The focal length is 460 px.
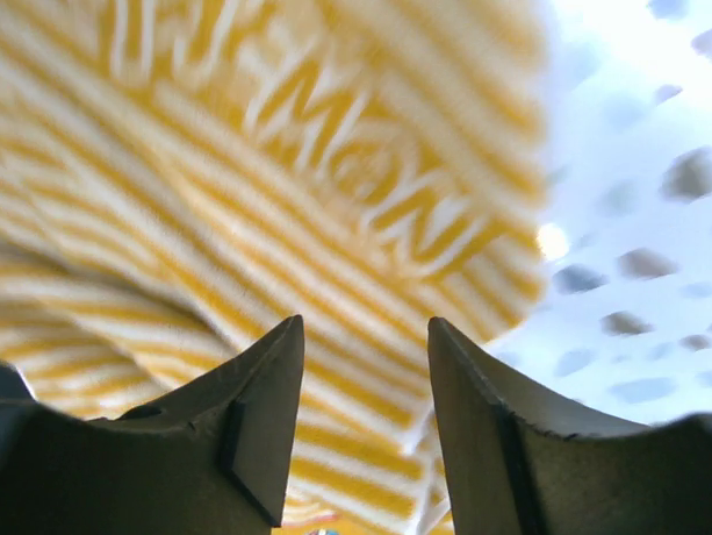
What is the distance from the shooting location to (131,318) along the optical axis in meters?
0.249

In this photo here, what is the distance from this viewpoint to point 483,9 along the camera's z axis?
160mm

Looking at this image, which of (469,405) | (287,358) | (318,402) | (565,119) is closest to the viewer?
(469,405)

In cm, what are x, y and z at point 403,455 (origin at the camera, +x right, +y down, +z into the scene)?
(2.3, 9.1, 22.0)

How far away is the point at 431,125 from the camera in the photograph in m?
0.183

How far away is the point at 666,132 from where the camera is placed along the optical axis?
0.164m

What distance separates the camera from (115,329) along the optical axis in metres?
0.251

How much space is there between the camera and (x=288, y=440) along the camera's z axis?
0.407 ft

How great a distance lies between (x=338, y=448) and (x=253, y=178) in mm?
139

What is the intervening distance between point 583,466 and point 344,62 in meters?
0.170

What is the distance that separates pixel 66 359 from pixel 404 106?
0.232m

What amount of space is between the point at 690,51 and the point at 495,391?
0.147m

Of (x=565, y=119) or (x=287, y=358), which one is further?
(x=565, y=119)

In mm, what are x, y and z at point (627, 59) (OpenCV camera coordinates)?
(96, -73, 157)

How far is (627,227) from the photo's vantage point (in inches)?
7.25

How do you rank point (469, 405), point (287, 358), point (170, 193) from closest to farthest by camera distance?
point (469, 405) → point (287, 358) → point (170, 193)

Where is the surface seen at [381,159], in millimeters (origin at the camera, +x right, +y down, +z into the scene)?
(11, -46, 195)

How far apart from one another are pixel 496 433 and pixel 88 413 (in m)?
0.275

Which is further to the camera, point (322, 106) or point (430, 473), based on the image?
point (430, 473)

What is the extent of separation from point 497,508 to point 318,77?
0.167 m

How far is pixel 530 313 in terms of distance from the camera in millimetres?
213

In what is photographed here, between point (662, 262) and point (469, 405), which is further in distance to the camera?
point (662, 262)

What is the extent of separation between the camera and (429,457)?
228mm
